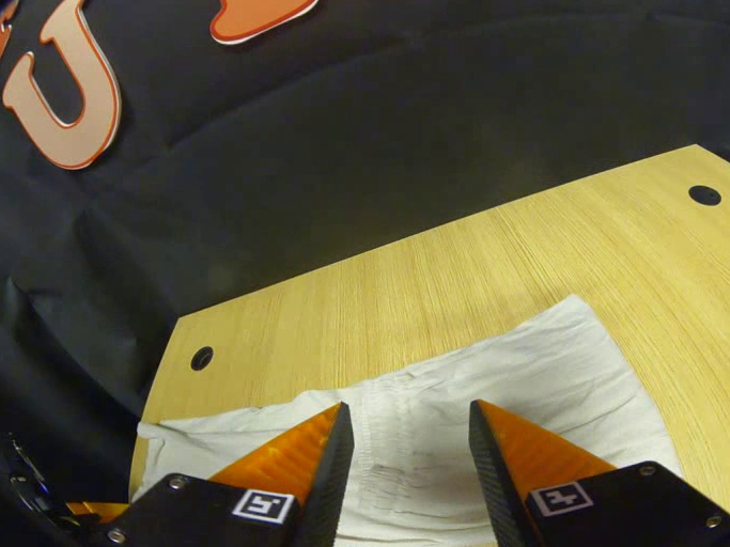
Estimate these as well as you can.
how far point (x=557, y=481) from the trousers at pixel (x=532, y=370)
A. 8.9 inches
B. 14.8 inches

A. 8.9 inches

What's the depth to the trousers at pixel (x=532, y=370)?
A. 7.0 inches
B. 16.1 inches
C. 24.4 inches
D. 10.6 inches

D. 10.6 inches

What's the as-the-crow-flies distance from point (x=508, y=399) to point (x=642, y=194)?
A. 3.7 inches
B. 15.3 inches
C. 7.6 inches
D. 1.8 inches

B. 15.3 inches

